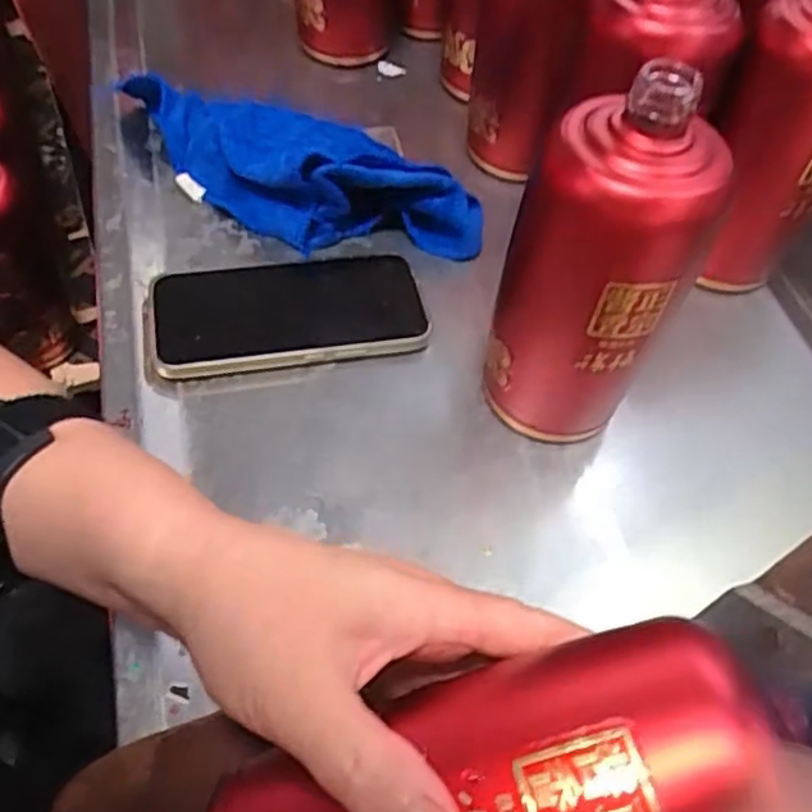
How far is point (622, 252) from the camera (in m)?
0.315
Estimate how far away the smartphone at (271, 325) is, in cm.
43.8
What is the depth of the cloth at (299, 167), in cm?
49.4
